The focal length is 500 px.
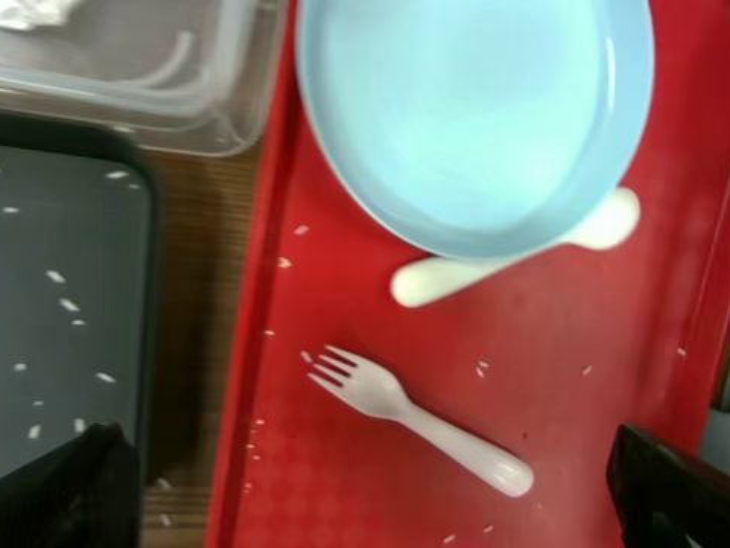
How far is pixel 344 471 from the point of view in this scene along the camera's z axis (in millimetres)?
261

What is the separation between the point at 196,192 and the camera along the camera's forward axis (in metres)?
0.22

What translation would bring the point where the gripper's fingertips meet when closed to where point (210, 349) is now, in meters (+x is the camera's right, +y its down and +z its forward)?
(-0.073, 0.002, 0.139)

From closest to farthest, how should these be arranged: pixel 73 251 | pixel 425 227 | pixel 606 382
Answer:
pixel 73 251 → pixel 425 227 → pixel 606 382

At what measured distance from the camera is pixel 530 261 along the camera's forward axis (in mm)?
272

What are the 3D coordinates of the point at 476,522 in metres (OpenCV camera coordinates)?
(0.066, 0.147, 0.289)

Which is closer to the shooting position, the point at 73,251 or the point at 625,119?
the point at 73,251

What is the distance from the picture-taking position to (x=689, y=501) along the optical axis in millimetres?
70

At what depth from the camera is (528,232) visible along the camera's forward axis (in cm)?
25.9

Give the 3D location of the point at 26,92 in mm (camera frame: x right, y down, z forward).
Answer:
(-133, -72, 195)

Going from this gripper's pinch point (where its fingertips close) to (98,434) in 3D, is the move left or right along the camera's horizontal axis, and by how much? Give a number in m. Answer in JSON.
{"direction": "left", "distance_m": 0.047}

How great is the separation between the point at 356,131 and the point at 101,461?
0.603ft

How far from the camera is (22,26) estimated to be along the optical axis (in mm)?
185

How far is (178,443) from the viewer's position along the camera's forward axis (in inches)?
9.31

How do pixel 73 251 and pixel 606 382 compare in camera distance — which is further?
pixel 606 382

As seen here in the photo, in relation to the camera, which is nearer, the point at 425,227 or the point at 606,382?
the point at 425,227

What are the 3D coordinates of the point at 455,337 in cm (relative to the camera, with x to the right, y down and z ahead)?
(4.9, 3.4, 26.6)

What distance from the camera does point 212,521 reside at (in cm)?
23.4

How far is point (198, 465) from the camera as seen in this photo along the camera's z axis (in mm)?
241

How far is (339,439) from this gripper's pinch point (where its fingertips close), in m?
0.17

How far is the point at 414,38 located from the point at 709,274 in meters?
0.24

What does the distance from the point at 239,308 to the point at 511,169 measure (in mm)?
156

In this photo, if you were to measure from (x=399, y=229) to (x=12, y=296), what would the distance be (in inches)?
6.65

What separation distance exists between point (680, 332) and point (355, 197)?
23.7 cm

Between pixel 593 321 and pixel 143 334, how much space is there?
0.806 feet

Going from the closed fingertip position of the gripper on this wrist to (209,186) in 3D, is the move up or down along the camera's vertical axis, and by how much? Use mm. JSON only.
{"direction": "up", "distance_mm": 73}

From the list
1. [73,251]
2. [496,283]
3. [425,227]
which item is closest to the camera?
[73,251]
